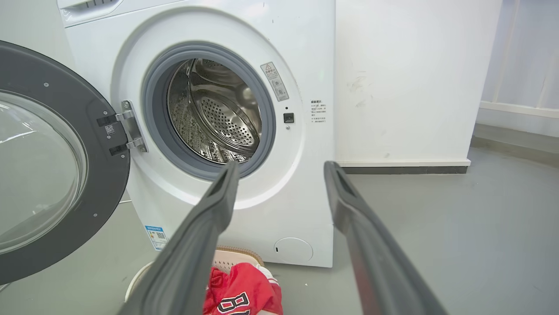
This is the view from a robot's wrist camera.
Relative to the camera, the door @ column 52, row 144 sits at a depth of 415mm.
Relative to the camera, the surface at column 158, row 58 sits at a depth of 483mm.
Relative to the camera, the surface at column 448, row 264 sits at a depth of 634mm.
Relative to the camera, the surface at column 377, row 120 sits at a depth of 1018mm.
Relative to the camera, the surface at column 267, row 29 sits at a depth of 394mm.
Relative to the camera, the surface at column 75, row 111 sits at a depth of 444mm.
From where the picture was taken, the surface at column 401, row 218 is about 833mm away.
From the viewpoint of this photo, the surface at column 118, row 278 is 703mm away.
